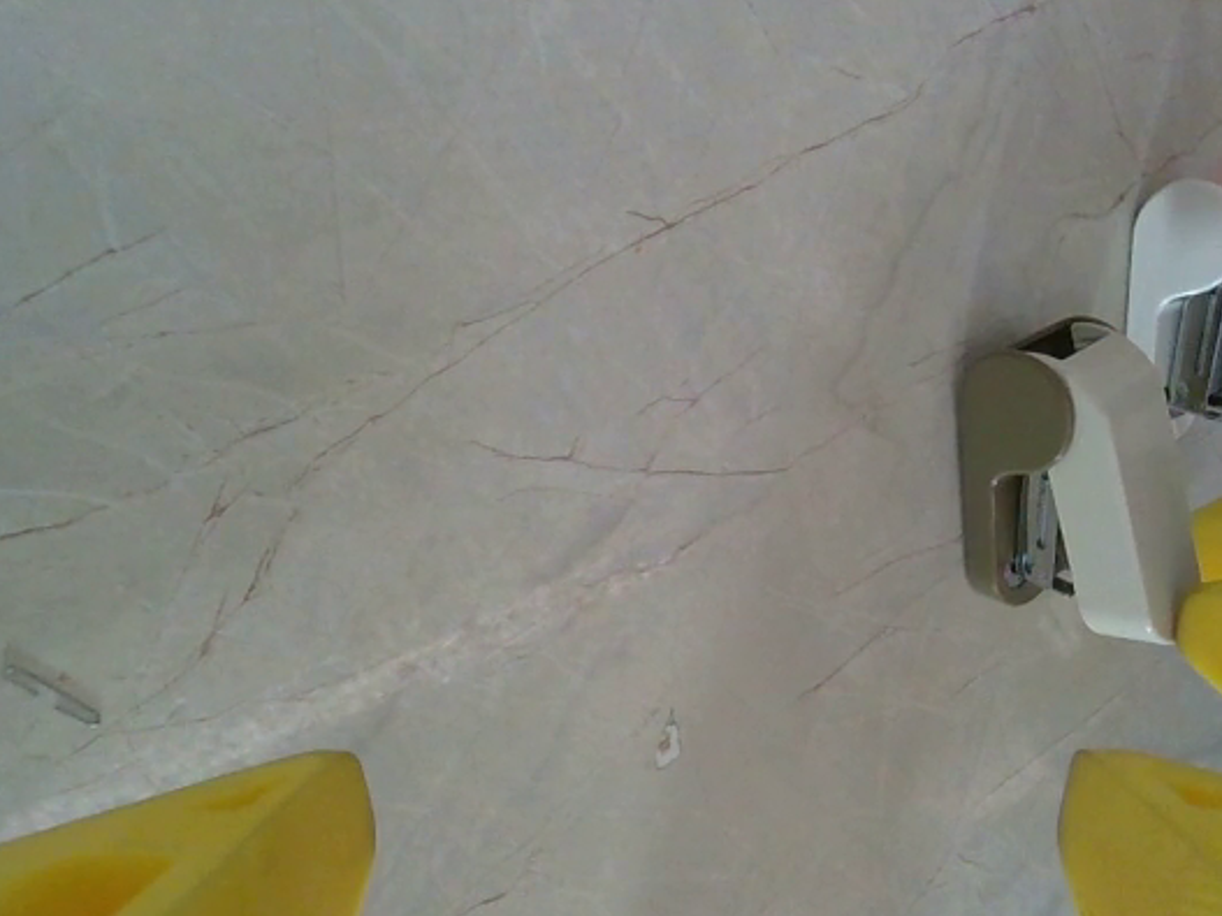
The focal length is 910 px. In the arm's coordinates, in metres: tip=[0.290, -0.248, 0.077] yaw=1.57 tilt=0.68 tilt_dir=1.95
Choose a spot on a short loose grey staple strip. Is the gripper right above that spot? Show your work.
Short loose grey staple strip: pixel (49, 687)
Where the gripper would land: (479, 619)
Error right in the picture ≈ -0.054 m
Error up in the picture ≈ 0.004 m
Picture right, in the arm's axes = (cos(yaw), sin(yaw)) = (cos(1.57), sin(1.57)) = (0.001, 1.000)
Picture up, in the arm's axes = (-sin(yaw), cos(yaw)) = (-1.000, 0.001)
Move = error right * picture right + error up * picture up = -0.054 * (0.001, 1.000) + 0.004 * (-1.000, 0.001) = (-0.004, -0.054) m
Target = tip + move = (0.290, -0.248) + (-0.004, -0.054) = (0.286, -0.302) m
Length of the move = sqrt((-0.004)^2 + (-0.054)^2) = 0.054 m
Lined up (within 0.02 m)? 0.054 >= 0.02, so no
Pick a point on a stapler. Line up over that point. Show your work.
Stapler: pixel (1095, 476)
Where the gripper would land: (479, 619)
Error right in the picture ≈ 0.110 m
Error up in the picture ≈ 0.012 m
Picture right, in the arm's axes = (cos(yaw), sin(yaw)) = (cos(1.57), sin(1.57)) = (0.001, 1.000)
Picture up, in the arm's axes = (-sin(yaw), cos(yaw)) = (-1.000, 0.001)
Move = error right * picture right + error up * picture up = 0.110 * (0.001, 1.000) + 0.012 * (-1.000, 0.001) = (-0.012, 0.110) m
Target = tip + move = (0.290, -0.248) + (-0.012, 0.110) = (0.278, -0.138) m
Length of the move = sqrt((-0.012)^2 + 0.110^2) = 0.111 m
Lined up already (within 0.02 m)? 0.111 >= 0.02, so no
